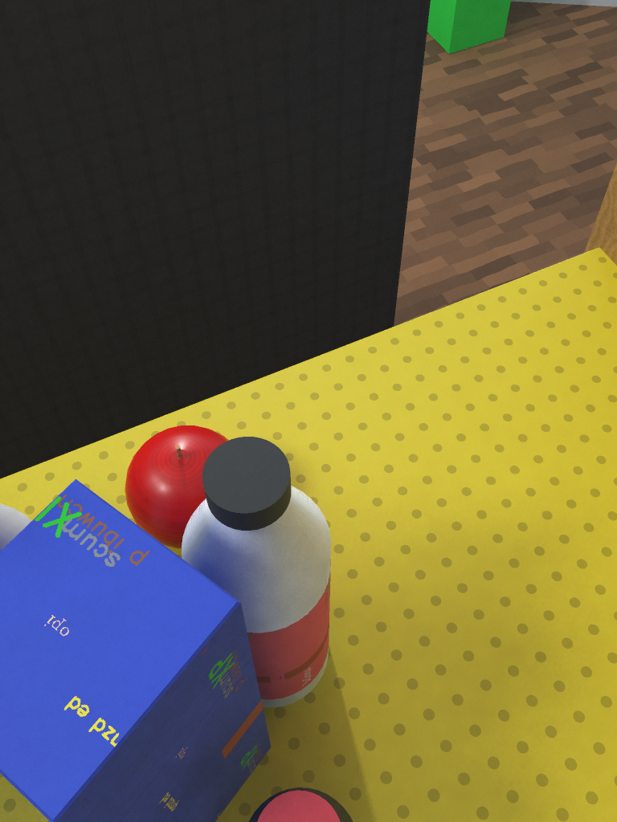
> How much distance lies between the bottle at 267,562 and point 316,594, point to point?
3.6 cm
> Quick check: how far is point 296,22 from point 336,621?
48.3 cm
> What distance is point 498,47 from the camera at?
221.6 cm
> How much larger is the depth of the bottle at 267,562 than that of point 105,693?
6.5 cm
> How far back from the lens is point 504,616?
44.7 cm
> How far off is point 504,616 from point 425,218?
151.8 cm
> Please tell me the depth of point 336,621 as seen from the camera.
44.6 cm
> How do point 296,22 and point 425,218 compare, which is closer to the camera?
Point 296,22
